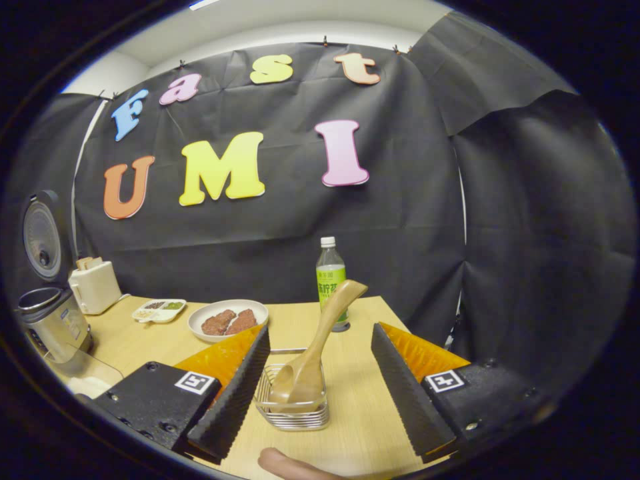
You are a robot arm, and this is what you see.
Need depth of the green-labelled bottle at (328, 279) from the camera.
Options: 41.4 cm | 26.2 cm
41.4 cm
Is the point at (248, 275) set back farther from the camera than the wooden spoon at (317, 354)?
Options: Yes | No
Yes
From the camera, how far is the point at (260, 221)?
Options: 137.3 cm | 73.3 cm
73.3 cm
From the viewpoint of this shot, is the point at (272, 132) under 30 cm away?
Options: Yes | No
No
